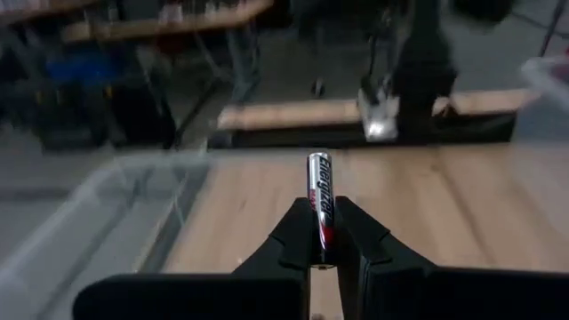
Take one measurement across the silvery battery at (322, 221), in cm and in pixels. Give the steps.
Real size ≈ 4.1 cm
Endpoints: (318, 153), (326, 268)
Size in the image = √((326 - 318)² + (268 - 153)²) = 115 px
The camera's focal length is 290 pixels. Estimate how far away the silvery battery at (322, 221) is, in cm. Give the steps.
Depth = focal length × real size / size in the image = 290 × 4.1 / 115 = 10.3 cm
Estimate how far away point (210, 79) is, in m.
3.018
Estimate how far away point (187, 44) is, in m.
2.765
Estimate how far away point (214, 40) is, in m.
2.520
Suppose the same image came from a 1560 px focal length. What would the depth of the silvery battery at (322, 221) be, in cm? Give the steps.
Depth = focal length × real size / size in the image = 1560 × 4.1 / 115 = 55.6 cm
